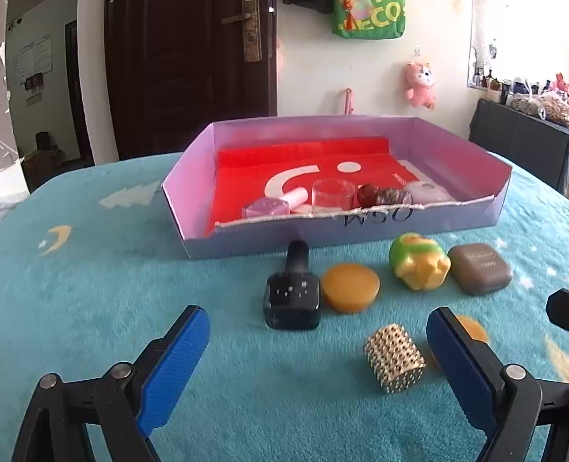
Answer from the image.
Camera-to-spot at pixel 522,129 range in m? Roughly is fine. 0.94 m
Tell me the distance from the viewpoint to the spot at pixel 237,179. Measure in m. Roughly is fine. 0.37 m
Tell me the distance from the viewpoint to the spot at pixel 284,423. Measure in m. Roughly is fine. 0.12 m
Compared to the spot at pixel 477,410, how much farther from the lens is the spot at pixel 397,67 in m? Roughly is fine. 1.11 m
